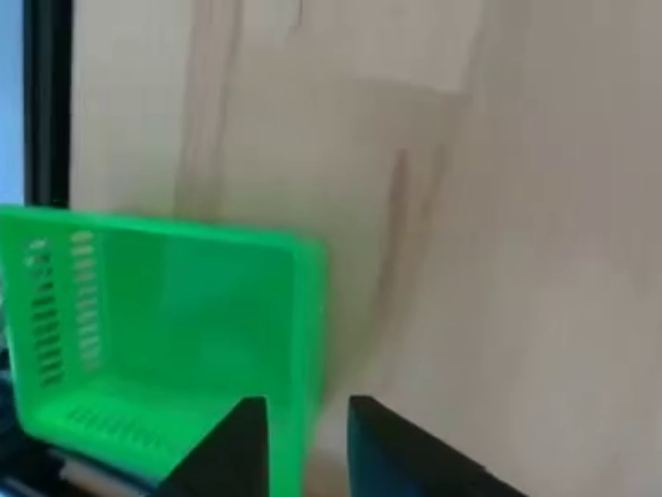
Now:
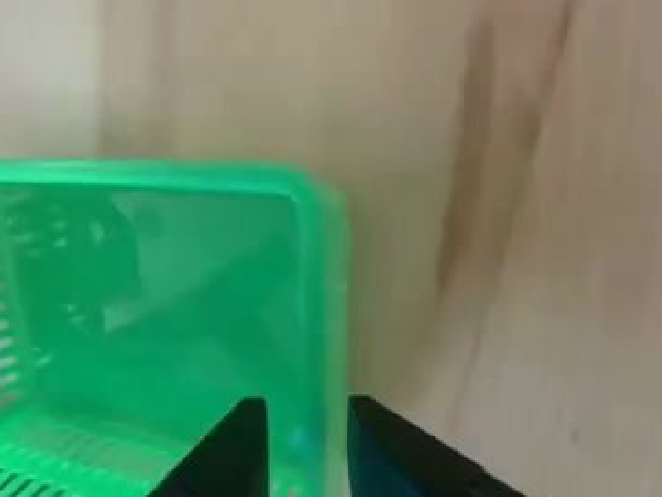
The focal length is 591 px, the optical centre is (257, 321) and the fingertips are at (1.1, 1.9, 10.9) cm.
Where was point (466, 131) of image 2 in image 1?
[393, 208]
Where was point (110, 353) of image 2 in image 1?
[164, 335]
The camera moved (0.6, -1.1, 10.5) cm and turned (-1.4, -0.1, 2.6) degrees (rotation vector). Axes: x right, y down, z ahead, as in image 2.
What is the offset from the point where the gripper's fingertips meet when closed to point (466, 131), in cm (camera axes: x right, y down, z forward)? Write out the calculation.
Match in image 1: (393, 208)
Lens distortion: small
Corrected for the turn = (393, 208) rotated by (1.4, 0.1, -2.6) degrees = (389, 187)
Disparity in x = 389 - 466 = -77 px
Pixels from centre = 389 - 257 = 132 px
Depth = (focal length · move right - pixels from centre · move ahead) / disparity = (591 · 0.6 - 132 · 10.5) / (-77) = (354.6 - 1386) / (-77) = -1031.4 / (-77) = 13.4 cm
Right of the camera = (x - centre x) · depth / focal length = (466 - 257) · 13.4 / 591 = 4.7 cm
Down from the camera = (y - centre y) · depth / focal length = (131 - 321) · 13.4 / 591 = -4.3 cm
Offset = (right, down, depth) - fingertips = (4.7, -4.3, 13.4) - (1.1, 1.9, 10.9) = (3.6, -6.2, 2.5) cm
Would the fingertips close on that exact spot? no
